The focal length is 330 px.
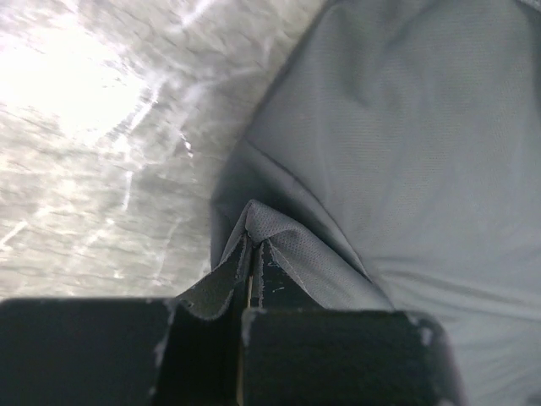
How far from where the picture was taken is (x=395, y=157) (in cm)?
17.6

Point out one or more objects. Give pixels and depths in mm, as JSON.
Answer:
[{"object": "cloth", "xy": [279, 233], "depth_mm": 160}]

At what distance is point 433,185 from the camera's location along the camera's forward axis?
193mm

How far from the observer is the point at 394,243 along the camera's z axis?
0.21m

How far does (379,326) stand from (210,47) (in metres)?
0.12

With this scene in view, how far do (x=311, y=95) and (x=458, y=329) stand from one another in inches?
9.99

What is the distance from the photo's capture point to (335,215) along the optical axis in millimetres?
185

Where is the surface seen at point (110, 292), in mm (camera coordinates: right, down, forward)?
(-85, 46, 175)

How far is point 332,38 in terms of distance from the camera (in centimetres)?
13.5

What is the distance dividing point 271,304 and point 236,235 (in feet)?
0.27

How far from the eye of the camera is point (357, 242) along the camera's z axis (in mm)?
200

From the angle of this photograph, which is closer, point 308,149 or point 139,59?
point 139,59

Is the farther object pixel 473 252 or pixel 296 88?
pixel 473 252

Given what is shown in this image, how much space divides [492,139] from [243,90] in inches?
5.78

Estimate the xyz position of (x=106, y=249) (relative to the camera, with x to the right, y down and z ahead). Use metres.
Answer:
(-0.080, 0.022, 0.161)

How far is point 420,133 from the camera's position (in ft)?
0.57

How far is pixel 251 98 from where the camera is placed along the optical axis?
0.458 feet

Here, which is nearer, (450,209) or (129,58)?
(129,58)
